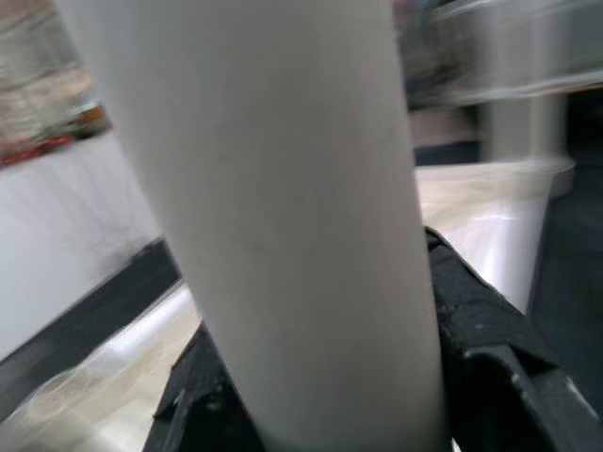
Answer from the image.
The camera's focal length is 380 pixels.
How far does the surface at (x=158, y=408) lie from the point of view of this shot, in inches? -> approx. 2.4 in
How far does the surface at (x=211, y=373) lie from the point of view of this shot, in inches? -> approx. 2.4 in
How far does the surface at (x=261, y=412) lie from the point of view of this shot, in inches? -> approx. 2.3 in
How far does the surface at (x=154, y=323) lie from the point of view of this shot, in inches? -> approx. 15.6 in
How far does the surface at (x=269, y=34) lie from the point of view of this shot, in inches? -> approx. 1.7 in
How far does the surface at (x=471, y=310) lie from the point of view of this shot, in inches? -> approx. 2.4 in
